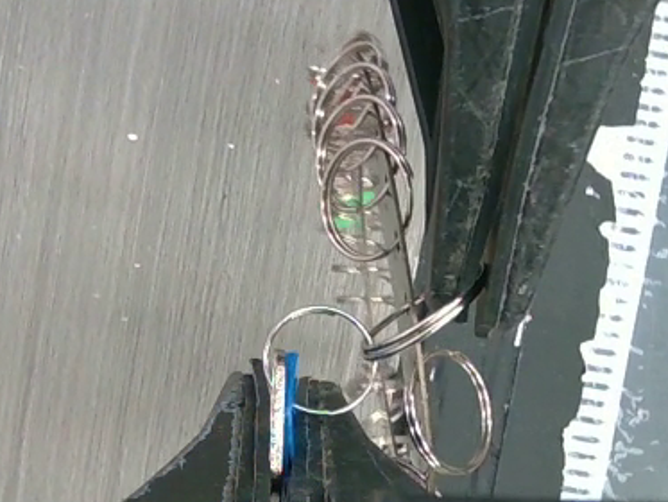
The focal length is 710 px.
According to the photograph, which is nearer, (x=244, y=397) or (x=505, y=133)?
(x=505, y=133)

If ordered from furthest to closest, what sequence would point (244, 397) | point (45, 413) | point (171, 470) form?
point (45, 413)
point (244, 397)
point (171, 470)

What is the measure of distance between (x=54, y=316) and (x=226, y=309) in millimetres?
110

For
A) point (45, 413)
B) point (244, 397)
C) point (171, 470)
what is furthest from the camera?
point (45, 413)

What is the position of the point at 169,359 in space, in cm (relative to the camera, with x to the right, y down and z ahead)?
(-10.4, 6.8, 43.6)

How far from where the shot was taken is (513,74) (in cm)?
9.1

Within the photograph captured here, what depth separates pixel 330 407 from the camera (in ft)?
0.38

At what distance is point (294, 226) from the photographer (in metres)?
0.44

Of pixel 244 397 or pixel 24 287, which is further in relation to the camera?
pixel 24 287

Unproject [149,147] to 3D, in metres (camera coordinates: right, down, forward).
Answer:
(-0.116, -0.064, 0.442)

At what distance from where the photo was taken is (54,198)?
1.439 feet

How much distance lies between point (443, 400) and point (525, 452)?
0.06 metres

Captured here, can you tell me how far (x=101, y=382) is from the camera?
1.424ft

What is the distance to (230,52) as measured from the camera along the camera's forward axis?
0.45 m

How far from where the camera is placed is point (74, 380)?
1.423 feet

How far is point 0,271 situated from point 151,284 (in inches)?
3.81

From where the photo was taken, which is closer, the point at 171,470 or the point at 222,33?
the point at 171,470

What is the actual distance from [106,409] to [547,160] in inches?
15.62

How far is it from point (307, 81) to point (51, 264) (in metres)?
0.20

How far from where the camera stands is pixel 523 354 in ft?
1.44

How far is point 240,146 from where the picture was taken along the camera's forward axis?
0.44 metres

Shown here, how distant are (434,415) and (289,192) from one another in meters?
0.17

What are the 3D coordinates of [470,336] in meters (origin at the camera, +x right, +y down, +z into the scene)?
(0.084, 0.053, 0.439)
